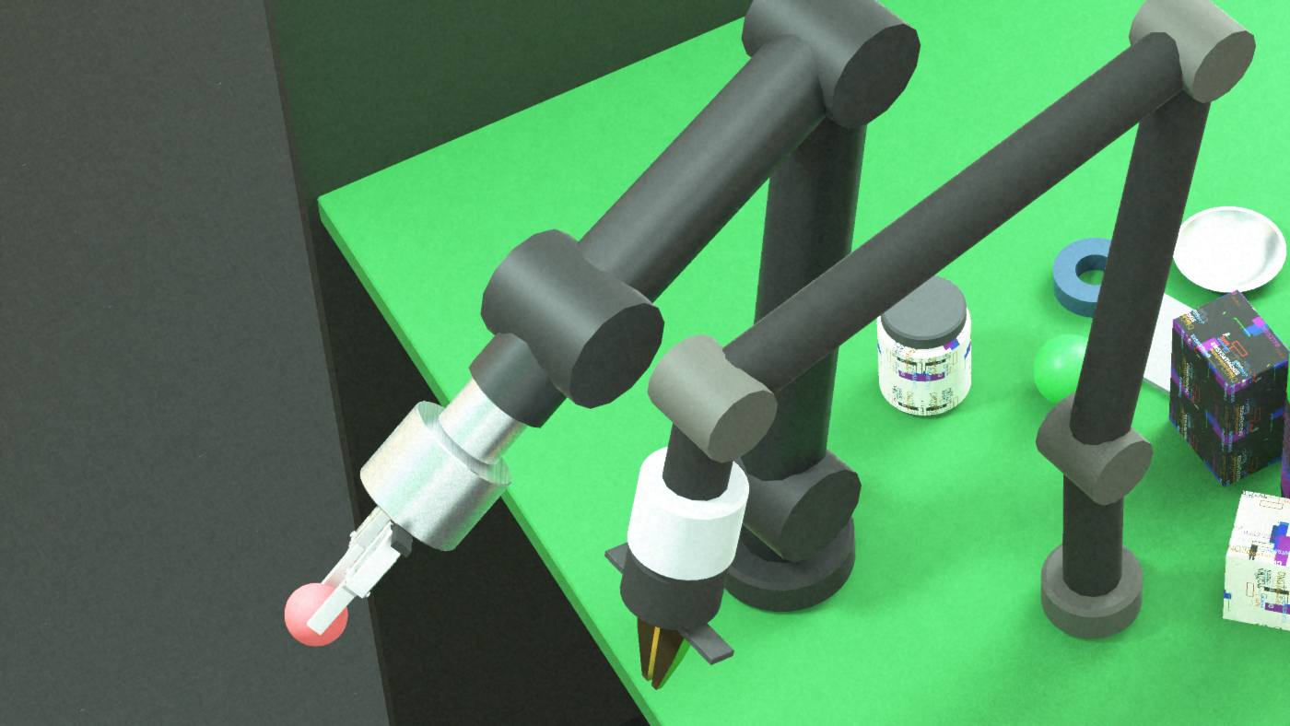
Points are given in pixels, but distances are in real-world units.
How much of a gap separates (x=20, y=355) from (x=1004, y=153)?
6.759 feet

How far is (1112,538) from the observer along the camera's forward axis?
3559mm

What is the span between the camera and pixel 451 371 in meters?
3.828

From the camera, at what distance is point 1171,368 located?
3.704 m

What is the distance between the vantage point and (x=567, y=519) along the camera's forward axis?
3.727 metres

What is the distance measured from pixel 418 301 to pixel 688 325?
21.9 cm

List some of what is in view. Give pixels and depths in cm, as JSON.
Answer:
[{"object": "jar", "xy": [926, 349], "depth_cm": 370.8}, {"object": "bowl", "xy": [1229, 249], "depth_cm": 385.5}]

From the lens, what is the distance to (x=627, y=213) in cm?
322.1

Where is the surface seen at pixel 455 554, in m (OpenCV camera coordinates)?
(-0.171, 0.173, 4.380)

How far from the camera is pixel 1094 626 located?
142.02 inches

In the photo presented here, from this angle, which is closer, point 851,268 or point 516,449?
point 851,268

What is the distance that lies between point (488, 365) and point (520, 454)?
1.853ft

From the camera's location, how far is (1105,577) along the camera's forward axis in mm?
3590

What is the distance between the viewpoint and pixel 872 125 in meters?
3.967

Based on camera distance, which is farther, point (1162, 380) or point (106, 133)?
point (106, 133)

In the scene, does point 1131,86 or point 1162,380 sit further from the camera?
point 1162,380

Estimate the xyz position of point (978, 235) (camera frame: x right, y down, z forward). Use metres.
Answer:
(0.219, -0.084, 3.180)

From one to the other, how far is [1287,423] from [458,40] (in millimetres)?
769
